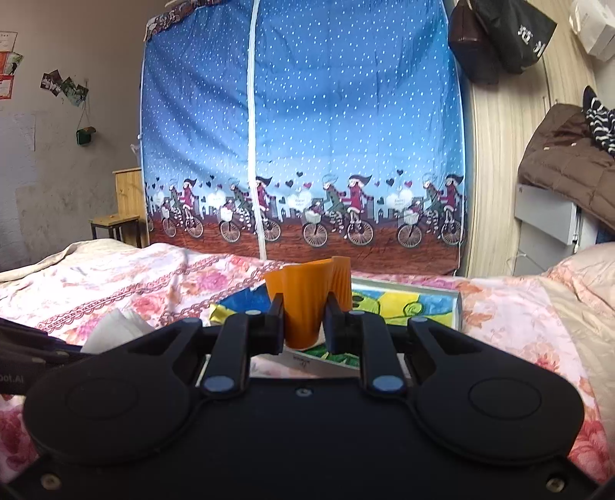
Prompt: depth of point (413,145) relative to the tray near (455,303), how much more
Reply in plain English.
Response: Approximately 0.504 metres.

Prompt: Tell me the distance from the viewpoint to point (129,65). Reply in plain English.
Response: The depth is 2.181 metres.

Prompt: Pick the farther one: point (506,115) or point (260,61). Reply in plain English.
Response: Point (260,61) is farther.

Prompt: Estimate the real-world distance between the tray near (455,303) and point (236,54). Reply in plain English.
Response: Around 1.204 metres.

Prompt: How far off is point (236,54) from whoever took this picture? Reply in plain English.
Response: 1.015 metres.

